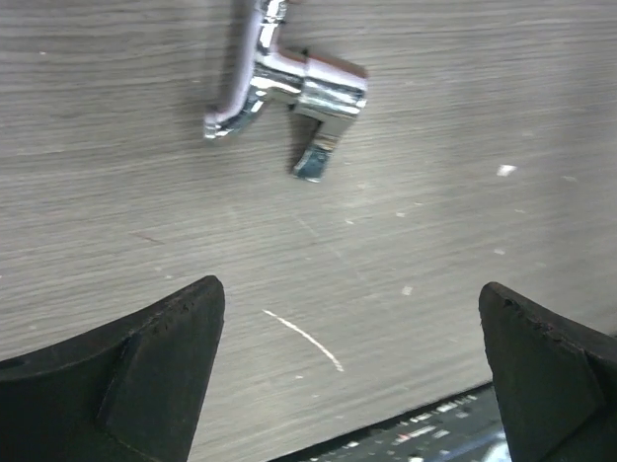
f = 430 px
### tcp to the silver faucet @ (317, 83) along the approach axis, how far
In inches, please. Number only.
3.4

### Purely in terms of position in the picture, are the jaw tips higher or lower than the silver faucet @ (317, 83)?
lower

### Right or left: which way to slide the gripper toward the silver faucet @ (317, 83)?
left

